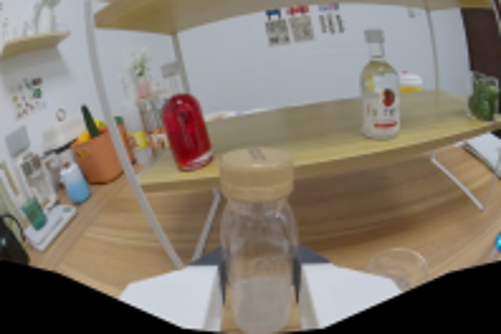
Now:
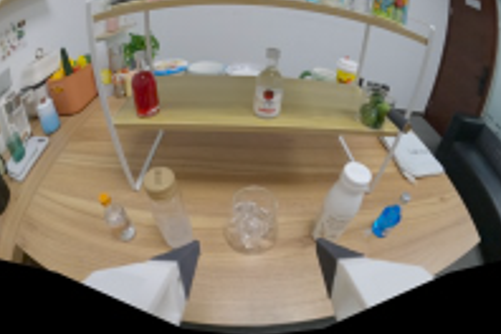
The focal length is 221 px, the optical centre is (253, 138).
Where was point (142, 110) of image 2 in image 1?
[186, 158]
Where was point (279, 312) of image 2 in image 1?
out of view
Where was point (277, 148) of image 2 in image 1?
[372, 190]
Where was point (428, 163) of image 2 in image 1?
out of view
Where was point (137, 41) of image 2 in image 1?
hidden
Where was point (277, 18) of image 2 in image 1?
[312, 62]
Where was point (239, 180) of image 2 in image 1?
[340, 245]
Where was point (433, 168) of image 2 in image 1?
out of view
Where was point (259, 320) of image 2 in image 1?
out of view
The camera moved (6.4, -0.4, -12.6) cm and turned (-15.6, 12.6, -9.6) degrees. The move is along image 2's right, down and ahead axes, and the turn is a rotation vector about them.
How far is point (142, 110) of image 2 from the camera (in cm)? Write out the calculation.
Same point in image 1: (186, 158)
Lens distortion: too large to triangulate
Depth: about 29.9 cm
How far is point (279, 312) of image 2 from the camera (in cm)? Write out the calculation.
Same point in image 1: out of view, so can't triangulate
Depth: about 23.0 cm
